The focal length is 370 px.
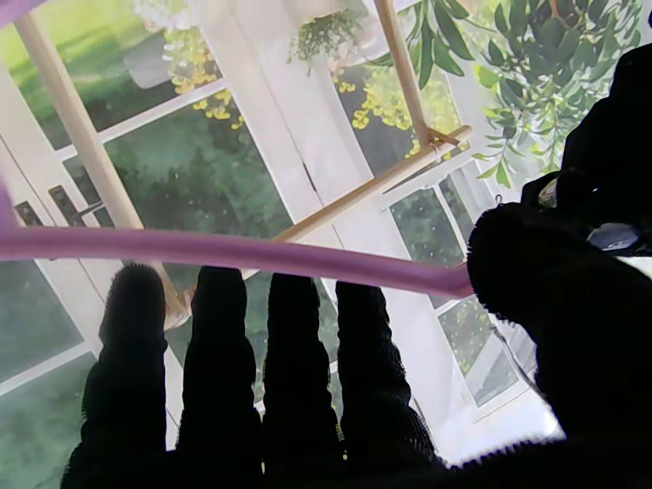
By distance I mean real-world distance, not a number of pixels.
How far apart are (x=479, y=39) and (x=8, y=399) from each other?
813 millimetres

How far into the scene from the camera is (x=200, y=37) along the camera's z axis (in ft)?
1.457

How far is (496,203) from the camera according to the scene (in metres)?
0.622

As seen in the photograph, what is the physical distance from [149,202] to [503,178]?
0.543 meters

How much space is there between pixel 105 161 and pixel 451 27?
1.727 ft

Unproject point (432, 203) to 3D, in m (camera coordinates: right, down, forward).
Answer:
(0.166, -0.064, 0.587)

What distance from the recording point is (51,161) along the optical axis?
0.421 meters

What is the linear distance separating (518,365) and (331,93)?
1.825 feet

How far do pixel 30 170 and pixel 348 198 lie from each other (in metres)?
0.378

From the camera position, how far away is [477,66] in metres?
0.576

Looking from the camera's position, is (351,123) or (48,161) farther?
(351,123)

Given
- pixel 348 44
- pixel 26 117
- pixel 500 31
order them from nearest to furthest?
pixel 26 117, pixel 348 44, pixel 500 31

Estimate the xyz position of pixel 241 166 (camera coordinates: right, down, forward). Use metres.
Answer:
(-0.111, -0.103, 0.484)

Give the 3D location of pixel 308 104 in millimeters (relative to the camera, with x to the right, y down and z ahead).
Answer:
(-24, -188, 497)

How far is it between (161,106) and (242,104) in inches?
3.85

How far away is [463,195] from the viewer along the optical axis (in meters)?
0.603

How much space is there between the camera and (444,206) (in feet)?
1.948

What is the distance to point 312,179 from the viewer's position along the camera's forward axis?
1.701ft

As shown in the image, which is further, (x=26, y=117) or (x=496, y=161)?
(x=496, y=161)

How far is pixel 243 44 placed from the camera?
1.509 feet

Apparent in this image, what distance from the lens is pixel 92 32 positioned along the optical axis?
1.346ft

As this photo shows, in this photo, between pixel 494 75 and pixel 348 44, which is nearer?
pixel 348 44

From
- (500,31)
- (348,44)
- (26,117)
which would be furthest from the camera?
(500,31)
